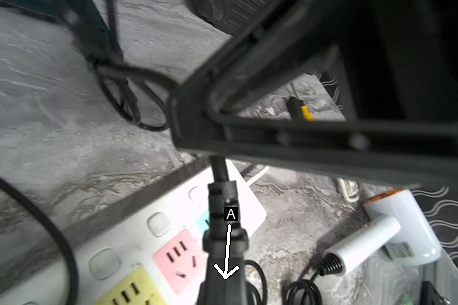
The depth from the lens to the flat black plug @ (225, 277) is 3.0 inches.
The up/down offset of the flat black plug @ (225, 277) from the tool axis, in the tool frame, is 0.8 inches up.
